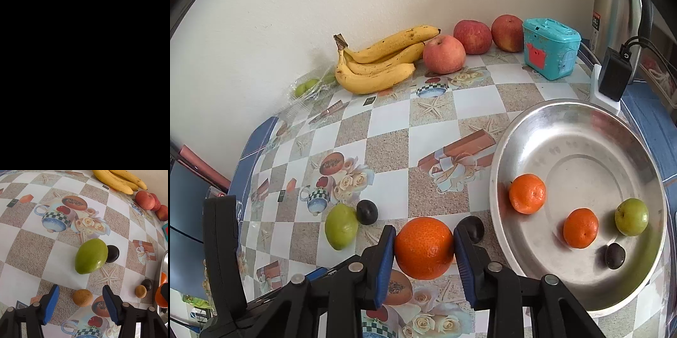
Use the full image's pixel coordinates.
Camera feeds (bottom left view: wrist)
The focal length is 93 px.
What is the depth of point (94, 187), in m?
0.18
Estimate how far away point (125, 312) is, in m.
0.07
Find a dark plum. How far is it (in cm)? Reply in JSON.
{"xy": [112, 253], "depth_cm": 13.2}
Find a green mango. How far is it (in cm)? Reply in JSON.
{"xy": [91, 258], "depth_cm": 11.1}
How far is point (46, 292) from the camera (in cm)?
11.9
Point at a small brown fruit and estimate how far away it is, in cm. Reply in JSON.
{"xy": [82, 297], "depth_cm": 10.8}
